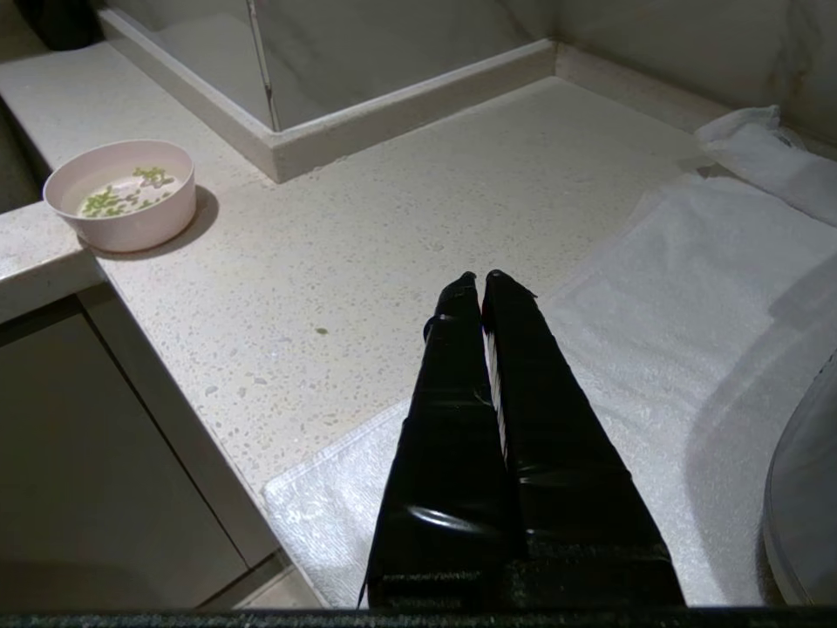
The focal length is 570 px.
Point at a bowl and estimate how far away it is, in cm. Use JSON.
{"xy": [120, 193], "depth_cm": 50.3}
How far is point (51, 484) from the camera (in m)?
0.609
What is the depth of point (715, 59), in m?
0.585
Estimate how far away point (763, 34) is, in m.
0.539
